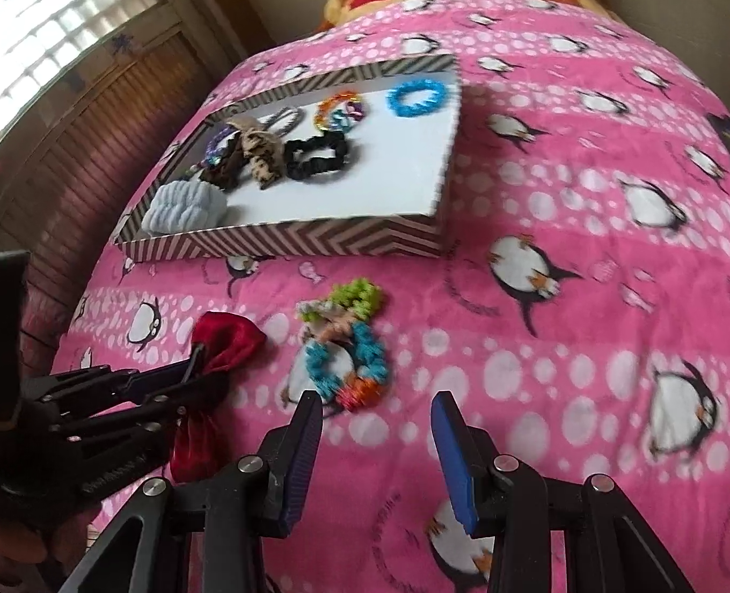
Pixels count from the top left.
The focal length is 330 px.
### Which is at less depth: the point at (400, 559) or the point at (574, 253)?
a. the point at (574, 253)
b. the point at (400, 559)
b.

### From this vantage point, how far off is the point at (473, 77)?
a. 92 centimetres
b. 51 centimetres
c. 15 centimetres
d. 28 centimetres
d.

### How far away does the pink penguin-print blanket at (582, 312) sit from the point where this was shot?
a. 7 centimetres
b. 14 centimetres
b.

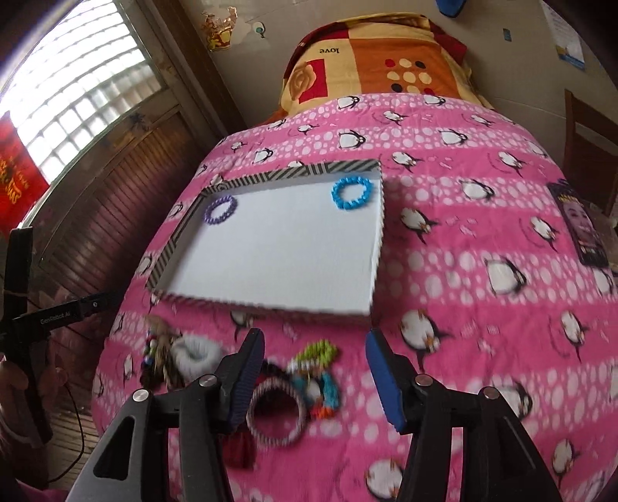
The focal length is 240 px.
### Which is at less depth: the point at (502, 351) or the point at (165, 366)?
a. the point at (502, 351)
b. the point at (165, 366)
a.

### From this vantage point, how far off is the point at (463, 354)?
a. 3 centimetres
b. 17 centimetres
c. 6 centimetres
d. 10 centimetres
b.

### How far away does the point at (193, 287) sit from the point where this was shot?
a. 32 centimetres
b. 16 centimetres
a.

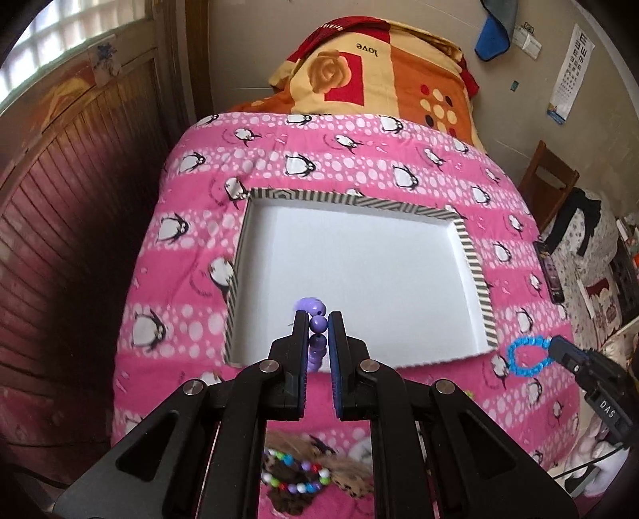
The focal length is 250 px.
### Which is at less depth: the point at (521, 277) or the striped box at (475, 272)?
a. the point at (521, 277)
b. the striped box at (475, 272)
b.

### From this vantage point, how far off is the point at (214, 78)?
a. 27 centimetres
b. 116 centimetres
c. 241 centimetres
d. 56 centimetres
d.

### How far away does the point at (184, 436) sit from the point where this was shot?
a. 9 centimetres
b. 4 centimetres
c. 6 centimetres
b.

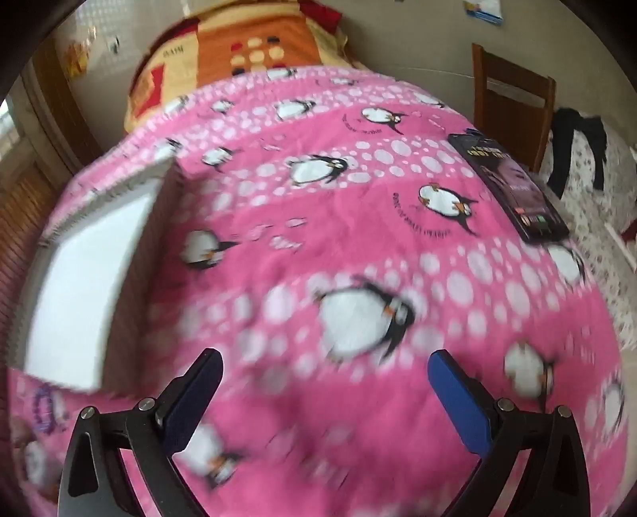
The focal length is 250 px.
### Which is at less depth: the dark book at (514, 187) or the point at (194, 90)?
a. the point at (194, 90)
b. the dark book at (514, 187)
b.

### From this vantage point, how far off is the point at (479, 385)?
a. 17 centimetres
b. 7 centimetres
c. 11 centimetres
b.

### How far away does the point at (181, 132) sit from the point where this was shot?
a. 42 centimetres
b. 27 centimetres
b.

